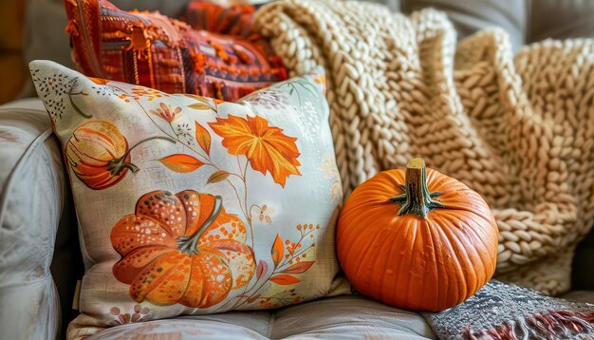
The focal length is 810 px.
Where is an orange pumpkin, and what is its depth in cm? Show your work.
Pixel: (417, 238)
Edges: (339, 223), (496, 255)
Size in pixels = √((496 − 339)² + (255 − 223)²) = 160 px
Real size ≈ 23.0 cm
Distance from the camera = focal length × real size / size in pixels = 810 × 23.0 / 160 = 116.4 cm
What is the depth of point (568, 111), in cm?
137.7
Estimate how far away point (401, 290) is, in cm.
115.7
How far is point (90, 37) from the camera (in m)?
1.247
